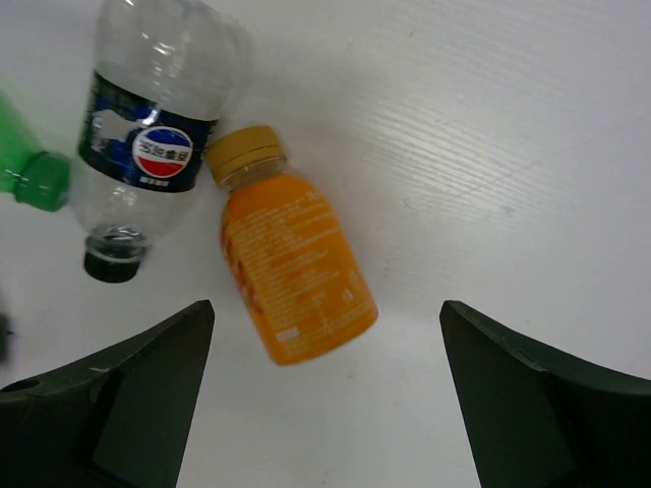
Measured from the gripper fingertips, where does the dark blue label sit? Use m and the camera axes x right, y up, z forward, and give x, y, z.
(-0.082, 0.069, 0.034)
